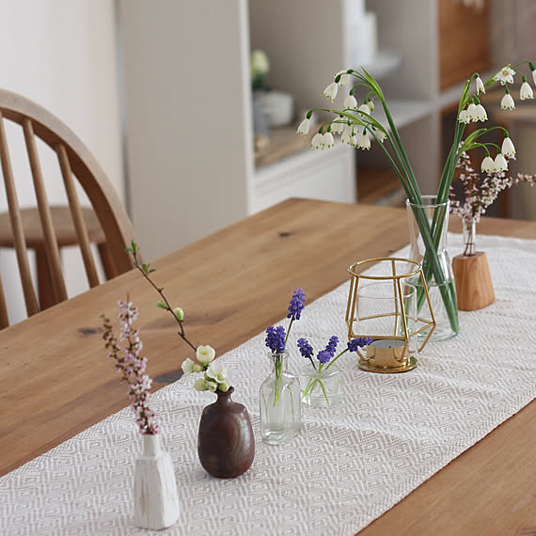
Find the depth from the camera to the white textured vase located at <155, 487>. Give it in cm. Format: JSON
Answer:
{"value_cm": 156.1}
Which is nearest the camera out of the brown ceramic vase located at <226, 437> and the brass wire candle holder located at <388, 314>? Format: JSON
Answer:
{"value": "brown ceramic vase"}
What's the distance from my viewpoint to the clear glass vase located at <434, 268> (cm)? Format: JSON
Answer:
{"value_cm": 200.0}
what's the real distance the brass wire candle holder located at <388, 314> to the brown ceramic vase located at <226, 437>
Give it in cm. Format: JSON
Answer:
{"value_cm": 36.5}
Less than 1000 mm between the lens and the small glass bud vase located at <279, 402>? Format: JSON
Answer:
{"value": false}
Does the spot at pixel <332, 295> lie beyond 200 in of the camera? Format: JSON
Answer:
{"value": false}
